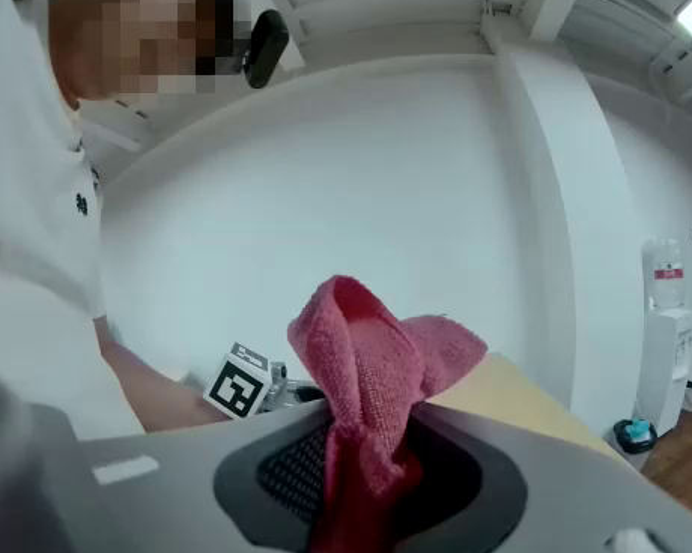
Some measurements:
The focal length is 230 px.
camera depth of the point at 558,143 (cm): 75.3
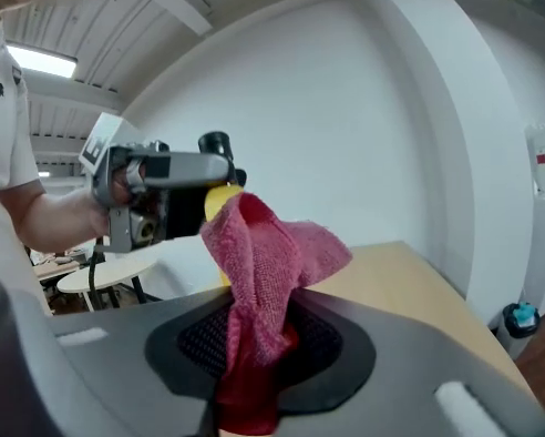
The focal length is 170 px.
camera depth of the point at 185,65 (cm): 112.3
